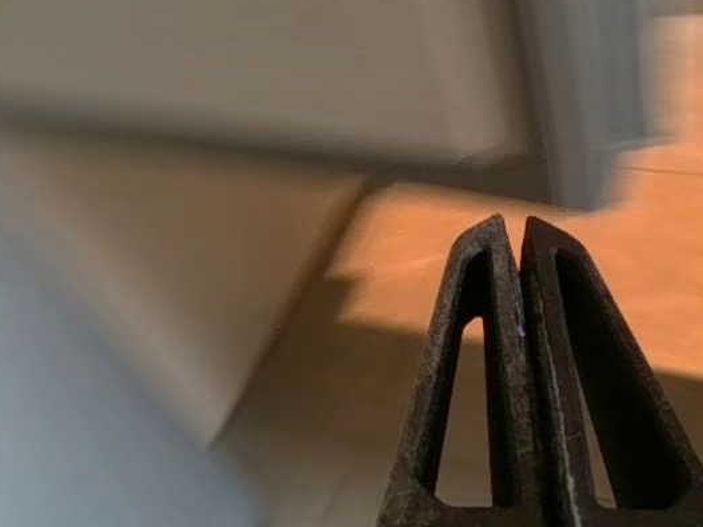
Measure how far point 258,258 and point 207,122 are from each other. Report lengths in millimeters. About 803 mm.
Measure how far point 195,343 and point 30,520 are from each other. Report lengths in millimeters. About 344 mm.
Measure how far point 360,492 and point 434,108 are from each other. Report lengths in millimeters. About 953 mm.
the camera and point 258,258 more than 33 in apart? yes
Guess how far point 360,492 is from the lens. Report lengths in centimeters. Somewhere near 121.9 cm.
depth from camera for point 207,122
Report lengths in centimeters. Roughly 41.9 cm.
